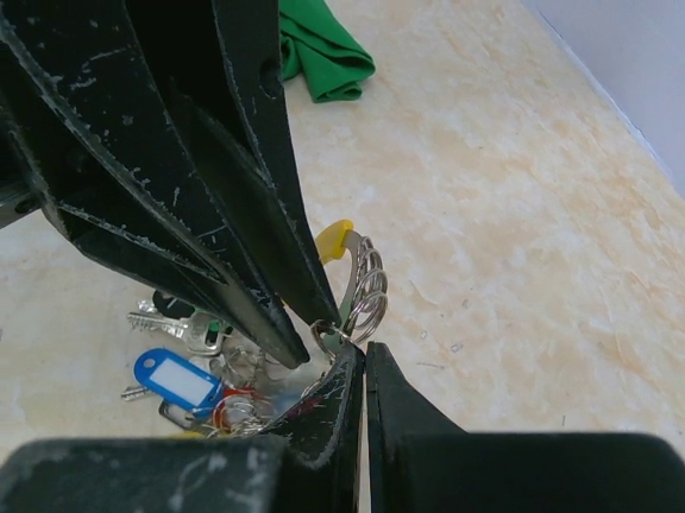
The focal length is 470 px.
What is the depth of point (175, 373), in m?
0.247
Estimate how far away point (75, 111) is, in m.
0.084
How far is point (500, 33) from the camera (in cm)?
57.2
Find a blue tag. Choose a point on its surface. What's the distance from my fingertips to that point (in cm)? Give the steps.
Where the fingertips would meet: at (368, 352), depth ≈ 14.9 cm
Blue tag: at (164, 373), depth ≈ 24.5 cm
Ahead = object depth - fingertip depth = 24.5 - 14.9 = 9.6 cm
Right of the fingertips ≈ -11.0 cm
Down from the fingertips ≈ 2.5 cm
Straight-line distance = √(ahead² + right² + down²) = √(9.6² + (-11.0)² + 2.5²) = 14.8 cm
